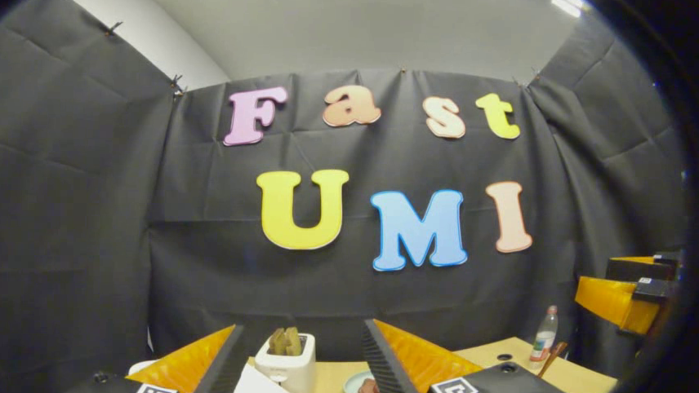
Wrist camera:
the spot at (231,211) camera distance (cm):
95.7
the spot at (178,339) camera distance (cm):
76.4
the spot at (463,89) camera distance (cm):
110.0
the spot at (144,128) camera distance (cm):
92.3
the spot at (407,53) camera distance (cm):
230.2
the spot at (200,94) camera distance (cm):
120.6
